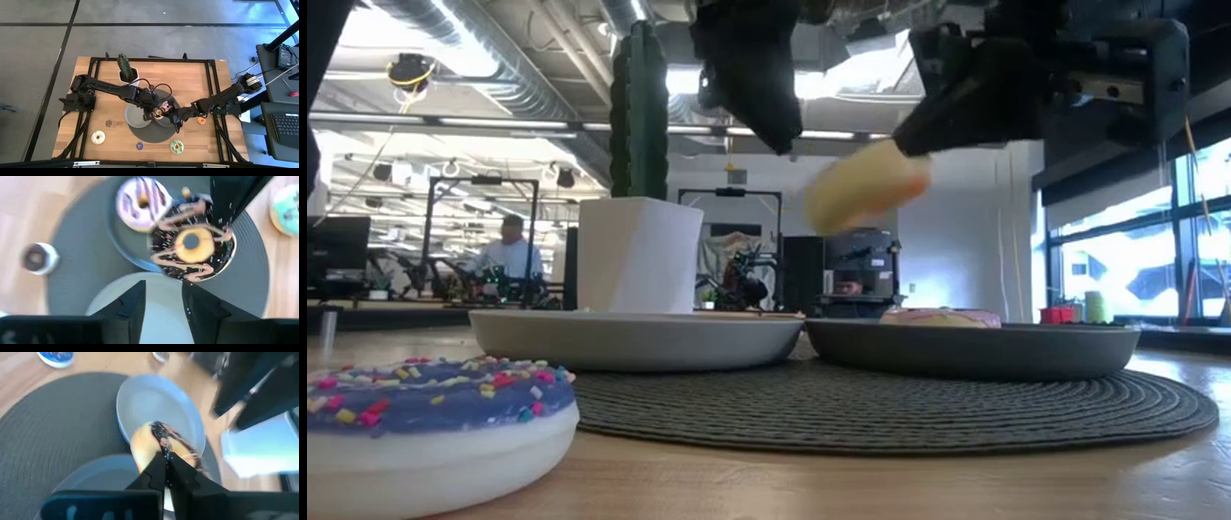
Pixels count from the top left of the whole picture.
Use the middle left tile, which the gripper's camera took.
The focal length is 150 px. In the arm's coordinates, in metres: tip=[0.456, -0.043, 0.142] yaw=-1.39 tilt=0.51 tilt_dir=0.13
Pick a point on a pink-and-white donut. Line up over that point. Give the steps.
Pink-and-white donut: pixel (142, 204)
Spot straight below the gripper: (155, 286)
Error right in the image ≈ -0.021 m
Error up in the image ≈ 0.124 m
Image right, in the arm's axes = (cos(yaw), sin(yaw)) = (cos(-1.39), sin(-1.39)) = (0.180, -0.984)
Image up, in the arm's axes = (-sin(yaw), cos(yaw)) = (0.984, 0.180)
Move = error right × image right + error up × image up = -0.021 × (0.180, -0.984) + 0.124 × (0.984, 0.180) = (0.118, 0.043) m
Goal = tip + move = (0.456, -0.043) + (0.118, 0.043) = (0.574, 0.000) m
Distance to move = √(0.118² + 0.043²) = 0.126 m
Already lined up (within 0.02 m)? 0.126 ≥ 0.02, so no
